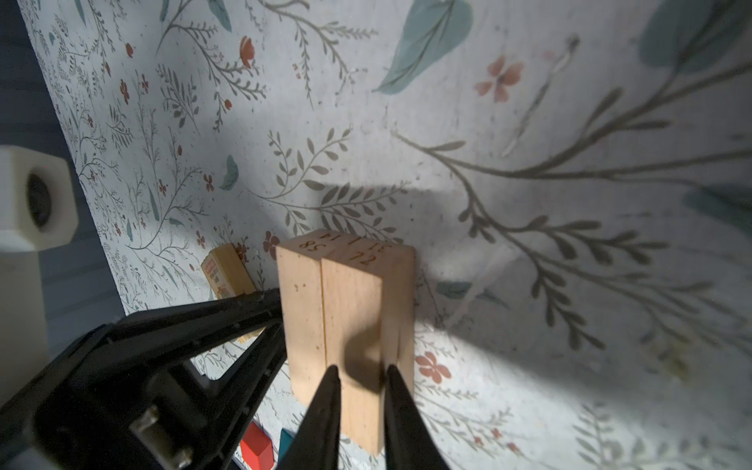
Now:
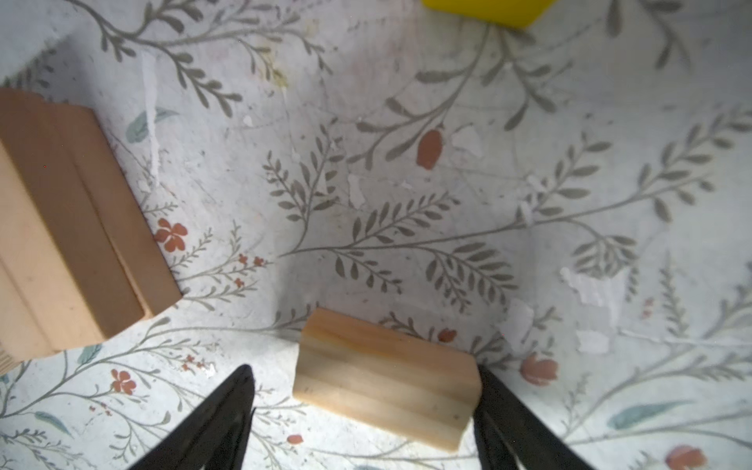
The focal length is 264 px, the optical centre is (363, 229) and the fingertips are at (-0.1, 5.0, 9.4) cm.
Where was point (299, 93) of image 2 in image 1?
[697, 396]
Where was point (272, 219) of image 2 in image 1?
[557, 440]
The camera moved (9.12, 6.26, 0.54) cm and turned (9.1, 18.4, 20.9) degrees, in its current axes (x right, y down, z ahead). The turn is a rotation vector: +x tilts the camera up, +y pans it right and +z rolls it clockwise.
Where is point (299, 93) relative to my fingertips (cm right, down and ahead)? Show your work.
Match in image 1: (697, 396)
Lens distortion: small
Corrected for the turn = (697, 396) rotated by (-9.1, -18.4, -20.9) degrees = (581, 307)
Shift in x = 581 - 299 = 282 px
Pixels from centre = 581 - 363 = 218 px
Depth = (focal length × move right - pixels from centre × move ahead) / shift = (264 × 9.12 - 218 × 0.54) / 282 = (2407.68 - 117.72) / 282 = 2289.96 / 282 = 8.1 cm
Right of the camera ≈ -2.0 cm
Down from the camera ≈ -3.9 cm
From the fingertips = (right, down, depth) - fingertips = (-2.0, -3.9, 8.1) - (-0.1, 5.0, 9.4) = (-1.9, -8.9, -1.3) cm
Between the fingers? no
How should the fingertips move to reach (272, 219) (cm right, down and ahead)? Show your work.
Match in image 1: (557, 440)
Lens distortion: small
Corrected for the turn = (557, 440) rotated by (-9.1, -18.4, -20.9) degrees = (523, 398)
Shift in x = 523 - 272 = 251 px
Pixels from centre = 523 - 363 = 160 px
Depth = (focal length × move right - pixels from centre × move ahead) / shift = (264 × 9.12 - 160 × 0.54) / 251 = (2407.68 - 86.4) / 251 = 2321.28 / 251 = 9.2 cm
Right of the camera = (x - centre x) × depth / focal length = (272 - 363) × 9.2 / 264 = -3.2 cm
Down from the camera = (y - centre y) × depth / focal length = (219 - 229) × 9.2 / 264 = -0.3 cm
From the fingertips = (right, down, depth) - fingertips = (-3.2, -0.3, 9.2) - (-0.1, 5.0, 9.4) = (-3.1, -5.3, -0.2) cm
Between the fingers? no
